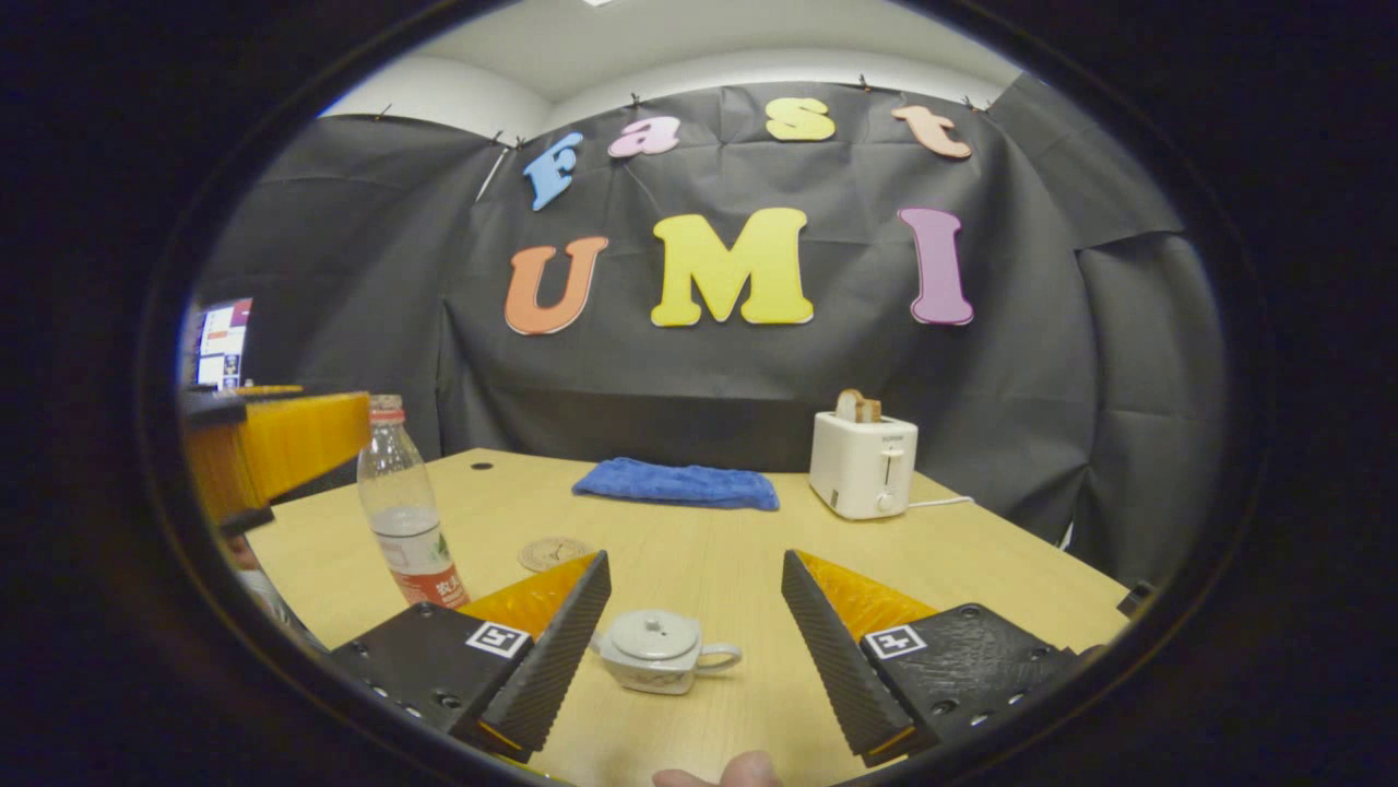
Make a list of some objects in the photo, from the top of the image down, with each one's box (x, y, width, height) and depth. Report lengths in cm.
1. blue letter: [523, 132, 60, 79], 85.6 cm
2. yellow letter: [651, 208, 163, 119], 69.7 cm
3. pink letter: [898, 208, 75, 117], 56.5 cm
4. orange letter: [505, 237, 103, 99], 83.9 cm
5. white toaster: [808, 412, 109, 108], 46.9 cm
6. blue towel: [573, 458, 206, 52], 62.6 cm
7. round wooden coaster: [518, 537, 74, 35], 35.0 cm
8. white teapot: [597, 610, 145, 84], 15.2 cm

